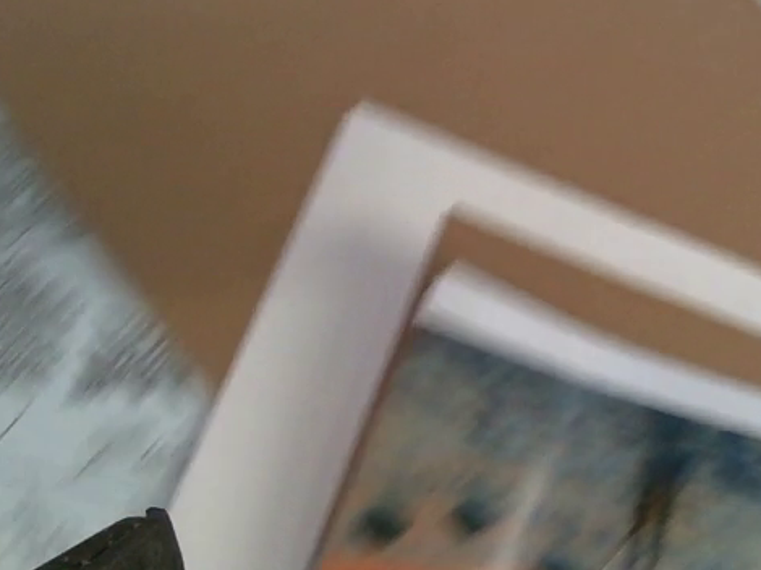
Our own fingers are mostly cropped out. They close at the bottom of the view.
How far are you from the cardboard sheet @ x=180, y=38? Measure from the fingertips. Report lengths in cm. It measures 25.6 cm.
